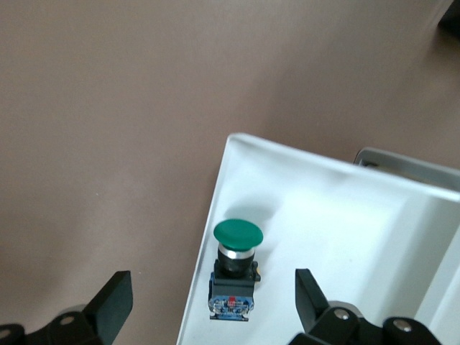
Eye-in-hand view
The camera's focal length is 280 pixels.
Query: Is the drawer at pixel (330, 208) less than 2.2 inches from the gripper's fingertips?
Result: no
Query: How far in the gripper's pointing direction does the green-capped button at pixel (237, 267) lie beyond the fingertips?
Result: 1.4 inches
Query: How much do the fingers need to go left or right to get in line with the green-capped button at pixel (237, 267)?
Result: 0.6 inches right
